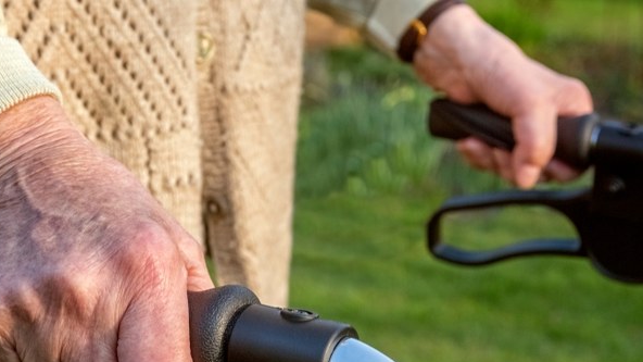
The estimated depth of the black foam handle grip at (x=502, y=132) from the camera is 116 cm.
